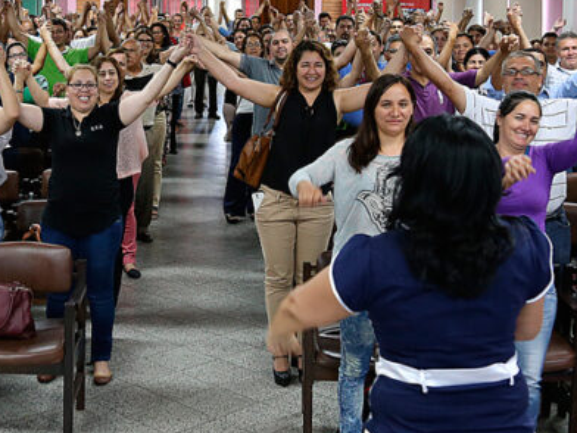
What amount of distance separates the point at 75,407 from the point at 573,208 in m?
2.84

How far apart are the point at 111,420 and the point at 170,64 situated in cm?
188

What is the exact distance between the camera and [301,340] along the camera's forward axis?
452cm

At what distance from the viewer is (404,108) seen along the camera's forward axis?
3.86 metres

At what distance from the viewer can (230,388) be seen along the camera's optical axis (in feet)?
16.6

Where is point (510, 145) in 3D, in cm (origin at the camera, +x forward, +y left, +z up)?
(382, -80, 26)

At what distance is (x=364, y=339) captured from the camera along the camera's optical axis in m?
3.95

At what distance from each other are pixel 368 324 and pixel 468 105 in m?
1.67

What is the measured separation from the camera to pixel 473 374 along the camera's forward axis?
7.12 feet

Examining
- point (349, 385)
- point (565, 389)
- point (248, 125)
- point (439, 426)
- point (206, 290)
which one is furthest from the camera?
point (248, 125)

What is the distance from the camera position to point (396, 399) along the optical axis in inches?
86.4

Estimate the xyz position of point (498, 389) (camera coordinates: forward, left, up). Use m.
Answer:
(2.20, -0.43, -0.36)

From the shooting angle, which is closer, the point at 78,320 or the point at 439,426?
the point at 439,426

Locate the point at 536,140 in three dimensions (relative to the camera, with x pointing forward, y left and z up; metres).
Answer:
(4.95, -1.15, 0.36)

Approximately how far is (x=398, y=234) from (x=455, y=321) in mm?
207

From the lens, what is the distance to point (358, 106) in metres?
4.96

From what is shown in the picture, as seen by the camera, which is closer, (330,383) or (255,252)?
(330,383)

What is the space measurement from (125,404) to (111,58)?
203 cm

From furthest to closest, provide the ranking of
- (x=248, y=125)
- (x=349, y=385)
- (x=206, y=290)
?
(x=248, y=125)
(x=206, y=290)
(x=349, y=385)

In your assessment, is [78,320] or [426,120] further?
[78,320]

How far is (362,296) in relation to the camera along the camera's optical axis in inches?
84.0

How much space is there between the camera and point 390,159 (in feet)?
12.7

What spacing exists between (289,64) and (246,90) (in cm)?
24
